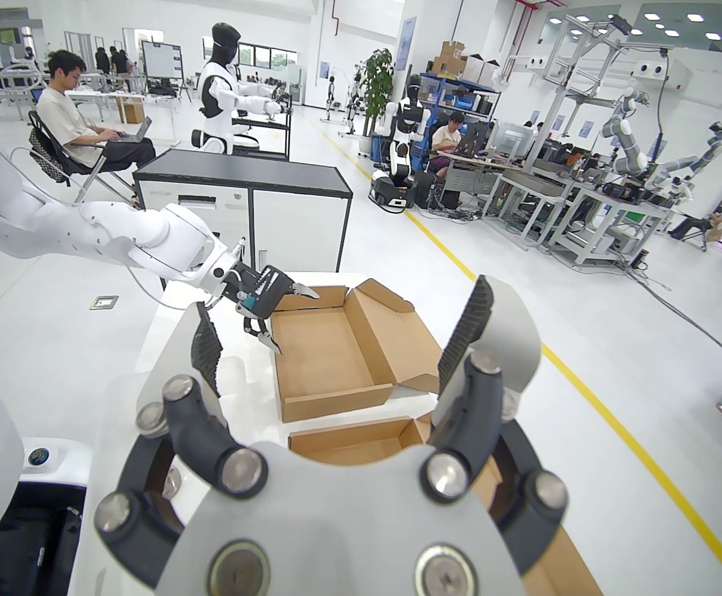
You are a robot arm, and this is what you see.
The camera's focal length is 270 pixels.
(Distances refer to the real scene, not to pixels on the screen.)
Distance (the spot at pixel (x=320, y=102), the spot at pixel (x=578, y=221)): 560.5 centimetres
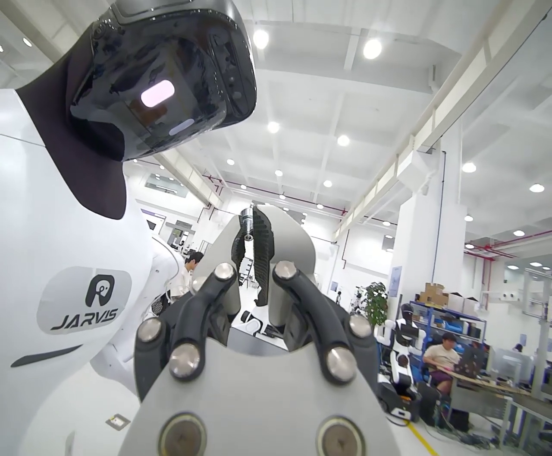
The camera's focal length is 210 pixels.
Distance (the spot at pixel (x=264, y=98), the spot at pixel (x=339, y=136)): 203.1 centimetres
